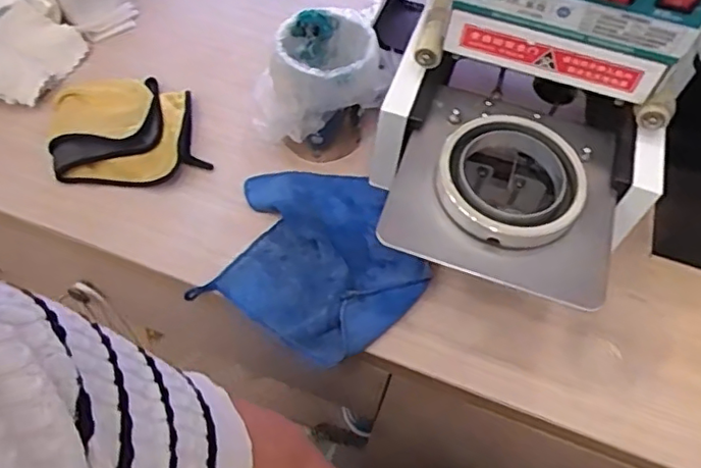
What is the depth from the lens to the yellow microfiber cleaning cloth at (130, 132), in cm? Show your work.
Opposite edges: (54, 175), (213, 166)
True span across the line of sight ≈ 18.9 cm
Span in the image = √((213 - 54)² + (175 - 166)²) = 159 px
Focal length ≈ 600 px
Depth = focal length × true span / span in the image = 600 × 18.9 / 159 = 71.3 cm
